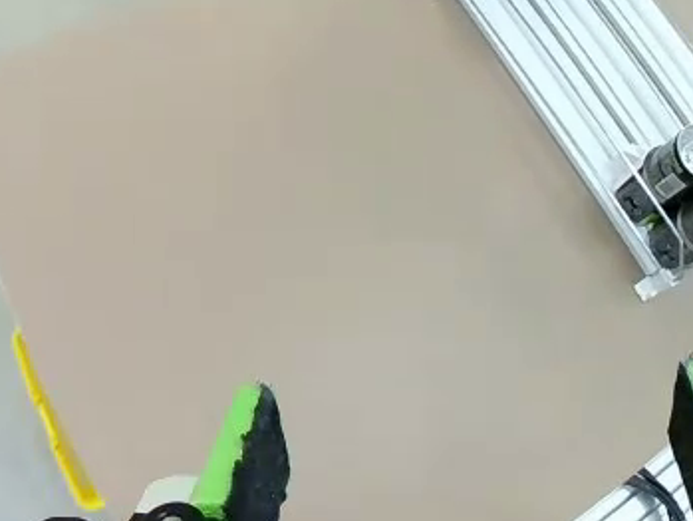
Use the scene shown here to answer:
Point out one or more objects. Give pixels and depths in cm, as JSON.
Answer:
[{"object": "rack", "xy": [582, 44], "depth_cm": 68.3}]

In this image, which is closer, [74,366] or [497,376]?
[74,366]

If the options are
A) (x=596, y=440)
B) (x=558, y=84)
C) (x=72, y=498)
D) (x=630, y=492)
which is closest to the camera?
(x=596, y=440)

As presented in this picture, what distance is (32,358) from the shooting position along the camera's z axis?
0.539 meters

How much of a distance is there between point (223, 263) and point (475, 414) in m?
0.239

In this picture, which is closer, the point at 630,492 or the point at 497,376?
the point at 497,376

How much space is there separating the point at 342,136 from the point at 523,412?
0.284 m

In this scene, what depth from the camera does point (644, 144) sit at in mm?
661

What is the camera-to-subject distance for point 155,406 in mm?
544

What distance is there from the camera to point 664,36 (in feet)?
2.312

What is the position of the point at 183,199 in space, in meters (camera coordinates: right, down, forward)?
(-0.136, -0.049, 0.590)

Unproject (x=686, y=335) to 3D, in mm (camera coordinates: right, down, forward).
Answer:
(315, 75, 621)

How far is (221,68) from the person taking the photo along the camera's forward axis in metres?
0.624

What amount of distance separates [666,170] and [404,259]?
232 millimetres

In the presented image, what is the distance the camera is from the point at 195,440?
0.542 m

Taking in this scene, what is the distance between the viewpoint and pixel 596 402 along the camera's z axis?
23.32 inches

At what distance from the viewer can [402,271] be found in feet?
1.967

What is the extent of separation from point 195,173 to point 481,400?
0.303 metres
